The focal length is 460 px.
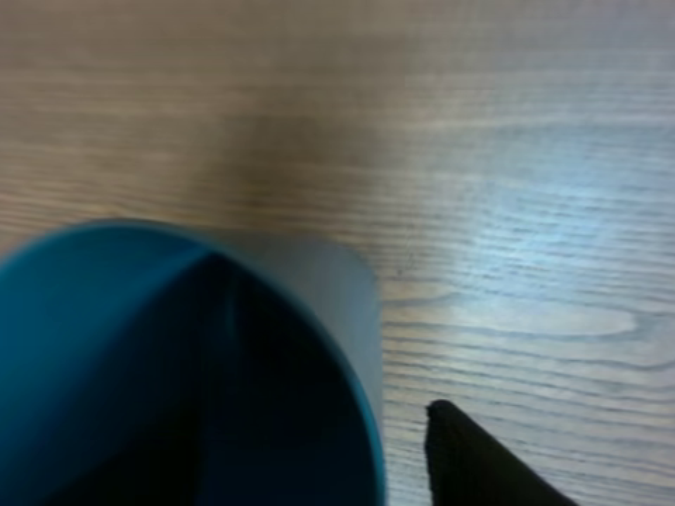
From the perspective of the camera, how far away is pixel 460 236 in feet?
0.76

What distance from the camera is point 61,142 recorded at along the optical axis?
0.854 ft

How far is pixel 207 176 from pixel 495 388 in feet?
0.62

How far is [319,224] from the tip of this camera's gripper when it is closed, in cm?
15.4

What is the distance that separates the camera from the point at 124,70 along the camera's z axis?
0.25m

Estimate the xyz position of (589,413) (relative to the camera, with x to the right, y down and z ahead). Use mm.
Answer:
(124, 79, 229)

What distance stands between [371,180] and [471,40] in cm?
8.2

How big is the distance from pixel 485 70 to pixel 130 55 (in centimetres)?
19.1

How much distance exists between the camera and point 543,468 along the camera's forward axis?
0.768 ft

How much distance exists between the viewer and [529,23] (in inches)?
8.59

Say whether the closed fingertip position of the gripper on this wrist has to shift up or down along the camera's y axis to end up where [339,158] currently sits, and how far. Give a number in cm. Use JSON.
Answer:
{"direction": "up", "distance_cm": 8.3}

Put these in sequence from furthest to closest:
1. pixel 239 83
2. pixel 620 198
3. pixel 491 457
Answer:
pixel 239 83 → pixel 620 198 → pixel 491 457

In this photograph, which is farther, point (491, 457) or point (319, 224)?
point (319, 224)

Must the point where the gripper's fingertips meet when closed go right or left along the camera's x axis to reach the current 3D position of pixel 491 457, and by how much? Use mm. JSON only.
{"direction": "right", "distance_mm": 28}

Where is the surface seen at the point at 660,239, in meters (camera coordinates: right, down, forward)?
(0.150, -0.006, 0.218)

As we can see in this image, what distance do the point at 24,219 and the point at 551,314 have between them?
30.2 cm

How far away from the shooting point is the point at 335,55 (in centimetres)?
23.3

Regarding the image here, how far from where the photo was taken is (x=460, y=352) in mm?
236

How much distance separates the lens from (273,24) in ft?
0.78

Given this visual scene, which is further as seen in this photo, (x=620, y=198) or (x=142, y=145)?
(x=142, y=145)

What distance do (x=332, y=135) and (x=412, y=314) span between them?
0.10 meters

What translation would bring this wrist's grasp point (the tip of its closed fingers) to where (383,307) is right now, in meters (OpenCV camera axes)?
(0.029, -0.006, 0.144)

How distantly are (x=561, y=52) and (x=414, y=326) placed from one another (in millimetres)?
149

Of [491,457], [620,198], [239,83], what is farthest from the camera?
[239,83]

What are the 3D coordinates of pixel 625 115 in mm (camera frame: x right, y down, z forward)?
(133, -63, 216)

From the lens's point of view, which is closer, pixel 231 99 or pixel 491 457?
pixel 491 457

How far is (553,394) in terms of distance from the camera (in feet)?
0.76
